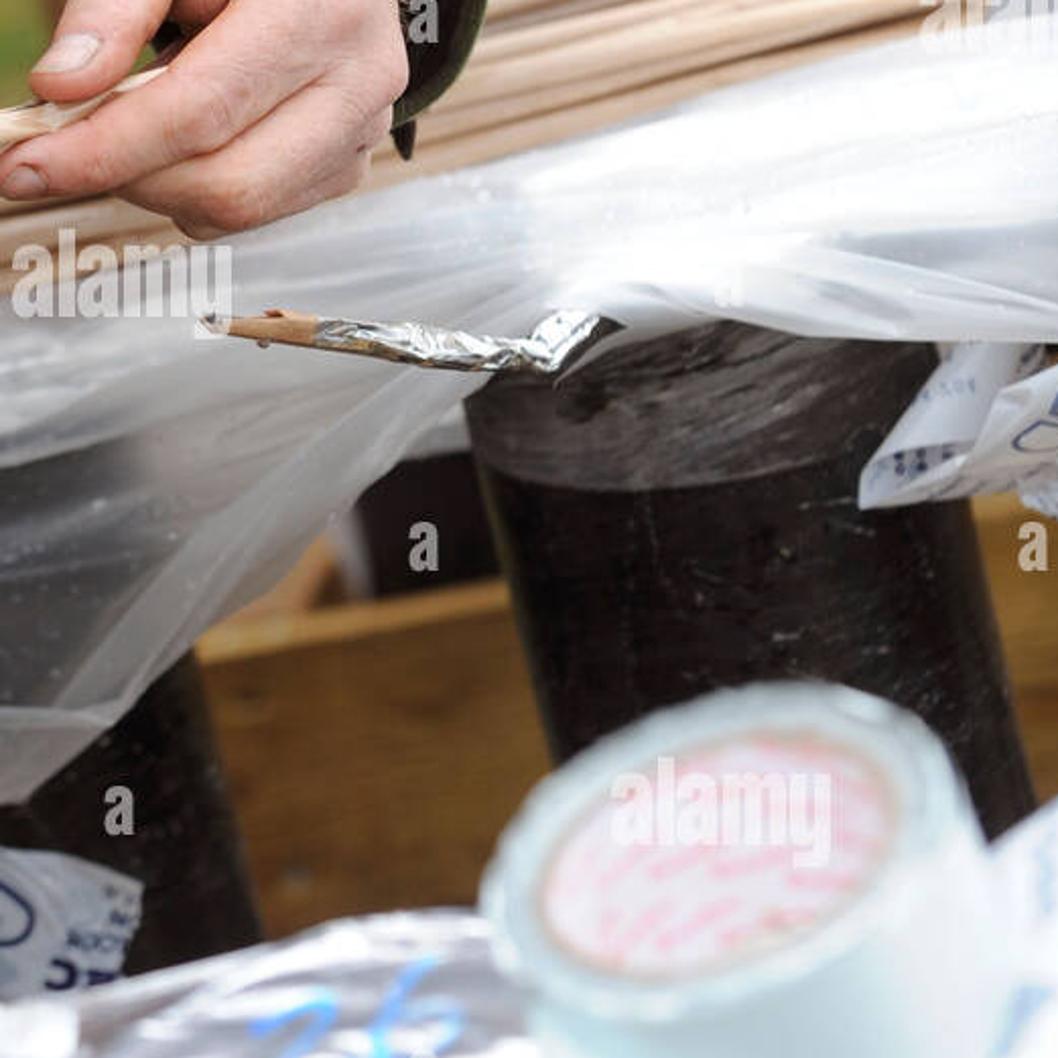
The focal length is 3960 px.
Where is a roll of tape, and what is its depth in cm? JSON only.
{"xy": [766, 916], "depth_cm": 80.4}
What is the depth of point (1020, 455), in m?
1.069
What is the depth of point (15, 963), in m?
1.115
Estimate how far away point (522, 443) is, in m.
1.105
